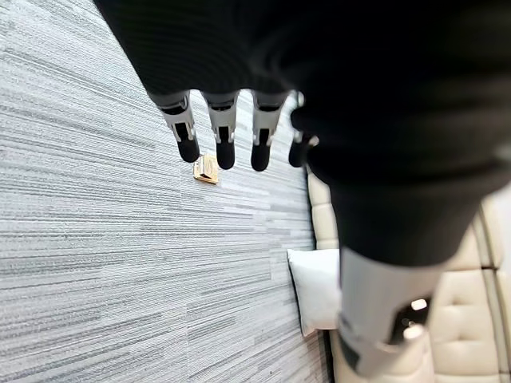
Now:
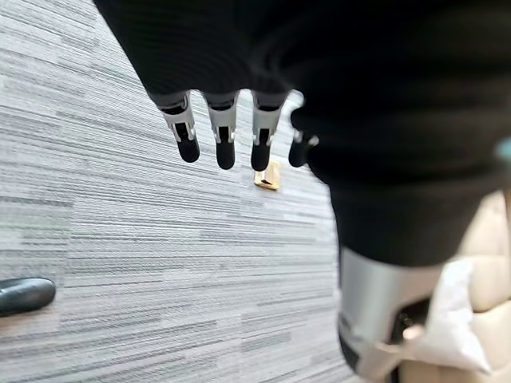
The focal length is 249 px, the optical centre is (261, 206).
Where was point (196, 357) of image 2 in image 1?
[141, 351]
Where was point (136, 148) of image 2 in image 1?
[63, 138]
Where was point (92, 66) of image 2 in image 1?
[6, 50]
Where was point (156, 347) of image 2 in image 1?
[97, 346]
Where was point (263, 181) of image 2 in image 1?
[202, 175]
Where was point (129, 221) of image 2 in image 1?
[58, 216]
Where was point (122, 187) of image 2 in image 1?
[47, 180]
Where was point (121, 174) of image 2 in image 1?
[46, 166]
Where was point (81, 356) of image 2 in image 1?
[10, 363]
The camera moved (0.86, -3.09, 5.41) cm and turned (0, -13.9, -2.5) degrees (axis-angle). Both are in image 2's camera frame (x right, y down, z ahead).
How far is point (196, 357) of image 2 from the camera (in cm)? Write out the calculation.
Match in image 1: (141, 351)
Lens distortion: small
Corrected for the turn = (141, 351) rotated by (0, 13.9, 2.5) degrees = (203, 335)
Parallax in y = 335 − 357 = -22 px
Pixels from centre = 335 − 206 = 129 px
Depth = (focal length × move down − pixels from centre × move ahead) / parallax = (249 × (-3.09) − 129 × 5.41) / (-22) = (-769.41 − 697.89) / (-22) = -1467.3 / (-22) = 66.7 cm
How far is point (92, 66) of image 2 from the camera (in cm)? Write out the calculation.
Match in image 1: (6, 50)
Lens distortion: too large to triangulate
Depth ≈ 60.9 cm
